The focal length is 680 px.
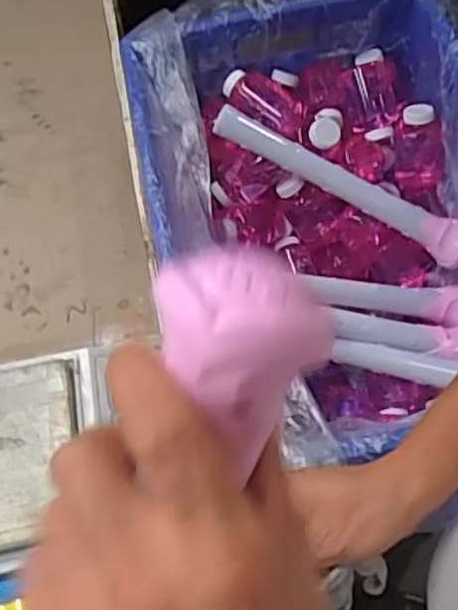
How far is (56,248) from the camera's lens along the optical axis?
731 millimetres

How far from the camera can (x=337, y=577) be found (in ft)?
1.281

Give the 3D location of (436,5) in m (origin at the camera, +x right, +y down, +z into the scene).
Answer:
(0.226, -0.326, 0.726)

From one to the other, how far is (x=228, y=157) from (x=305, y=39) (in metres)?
0.169

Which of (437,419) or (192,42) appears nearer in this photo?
(437,419)

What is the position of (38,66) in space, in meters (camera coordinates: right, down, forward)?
(-0.248, -0.311, 0.879)

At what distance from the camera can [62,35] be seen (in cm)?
89.5

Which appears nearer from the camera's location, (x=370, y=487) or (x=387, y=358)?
(x=370, y=487)

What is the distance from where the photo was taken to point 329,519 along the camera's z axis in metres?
0.384

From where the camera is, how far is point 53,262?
0.726 m

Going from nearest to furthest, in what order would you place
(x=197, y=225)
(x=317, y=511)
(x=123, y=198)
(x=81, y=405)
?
1. (x=317, y=511)
2. (x=81, y=405)
3. (x=197, y=225)
4. (x=123, y=198)

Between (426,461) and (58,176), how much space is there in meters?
0.551

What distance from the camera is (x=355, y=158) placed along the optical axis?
764mm

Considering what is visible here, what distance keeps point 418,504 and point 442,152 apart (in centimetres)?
50.0

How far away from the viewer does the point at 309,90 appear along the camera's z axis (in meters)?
0.833

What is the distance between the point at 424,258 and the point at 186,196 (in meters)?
0.320

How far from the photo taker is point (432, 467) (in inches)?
15.62

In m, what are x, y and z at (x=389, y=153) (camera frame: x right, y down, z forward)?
(0.189, -0.178, 0.789)

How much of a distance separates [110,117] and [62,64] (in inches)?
4.20

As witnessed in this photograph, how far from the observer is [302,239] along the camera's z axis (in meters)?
0.823

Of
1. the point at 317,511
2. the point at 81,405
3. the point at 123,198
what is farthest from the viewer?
the point at 123,198

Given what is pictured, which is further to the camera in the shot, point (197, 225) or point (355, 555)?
point (197, 225)

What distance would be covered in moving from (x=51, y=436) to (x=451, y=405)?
318mm
